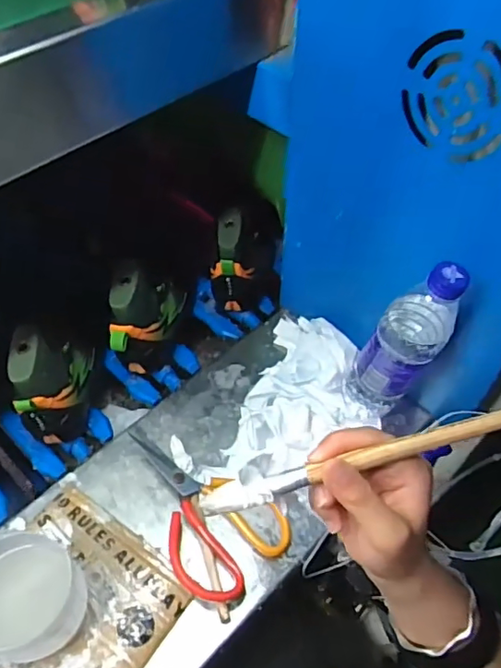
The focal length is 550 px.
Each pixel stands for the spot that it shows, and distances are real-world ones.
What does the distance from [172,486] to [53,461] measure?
0.556 feet

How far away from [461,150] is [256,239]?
37.6cm

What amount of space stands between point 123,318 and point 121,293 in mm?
29

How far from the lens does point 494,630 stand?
0.37m

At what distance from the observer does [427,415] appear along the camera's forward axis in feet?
2.18

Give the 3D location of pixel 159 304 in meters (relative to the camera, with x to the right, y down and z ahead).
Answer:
(-0.116, -0.037, 0.701)

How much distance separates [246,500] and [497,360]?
13.20 inches

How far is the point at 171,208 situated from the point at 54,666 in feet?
1.88

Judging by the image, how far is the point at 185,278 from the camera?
805 mm

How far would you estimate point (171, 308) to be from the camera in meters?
0.73

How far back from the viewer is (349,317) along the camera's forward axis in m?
0.68

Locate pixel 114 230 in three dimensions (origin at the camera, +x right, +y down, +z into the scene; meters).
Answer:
(-0.197, -0.150, 0.809)

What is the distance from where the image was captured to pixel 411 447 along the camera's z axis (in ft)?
1.01

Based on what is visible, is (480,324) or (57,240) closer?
(480,324)

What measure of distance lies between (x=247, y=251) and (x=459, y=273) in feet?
1.21

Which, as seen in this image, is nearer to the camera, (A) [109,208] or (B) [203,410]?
(B) [203,410]

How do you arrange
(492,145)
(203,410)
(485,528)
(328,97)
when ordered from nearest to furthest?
(492,145) → (328,97) → (485,528) → (203,410)

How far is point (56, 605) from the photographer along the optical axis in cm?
43.8

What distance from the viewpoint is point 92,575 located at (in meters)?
0.52

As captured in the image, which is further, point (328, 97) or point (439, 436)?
point (328, 97)

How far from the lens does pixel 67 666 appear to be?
1.542 feet

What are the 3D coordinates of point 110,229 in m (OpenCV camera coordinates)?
(-0.204, -0.151, 0.809)

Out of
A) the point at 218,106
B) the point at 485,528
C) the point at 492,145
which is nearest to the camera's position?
the point at 492,145
